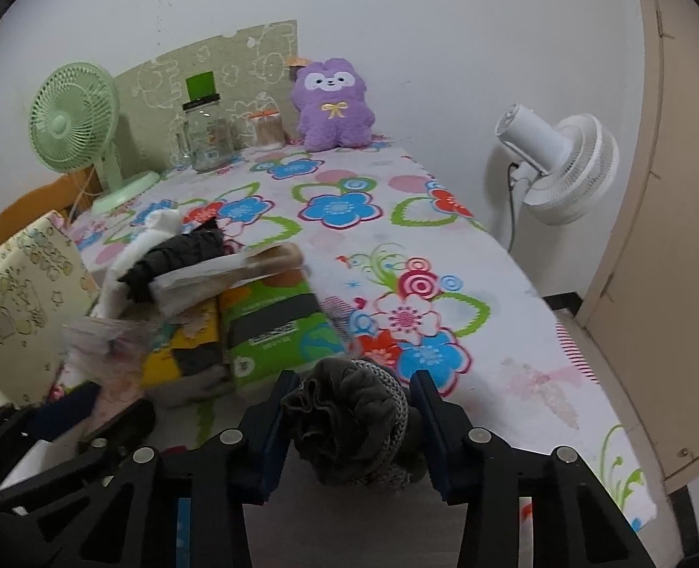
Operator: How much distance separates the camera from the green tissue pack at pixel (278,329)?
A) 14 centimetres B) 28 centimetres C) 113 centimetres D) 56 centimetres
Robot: A
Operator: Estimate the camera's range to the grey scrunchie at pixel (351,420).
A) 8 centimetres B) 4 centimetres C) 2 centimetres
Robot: A
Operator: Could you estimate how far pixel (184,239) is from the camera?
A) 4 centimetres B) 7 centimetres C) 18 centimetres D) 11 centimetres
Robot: C
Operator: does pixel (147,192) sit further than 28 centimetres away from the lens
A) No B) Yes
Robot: B
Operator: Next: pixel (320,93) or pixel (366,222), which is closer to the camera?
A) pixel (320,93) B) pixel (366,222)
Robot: B
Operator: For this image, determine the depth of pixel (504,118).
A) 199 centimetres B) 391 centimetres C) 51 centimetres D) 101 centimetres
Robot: C
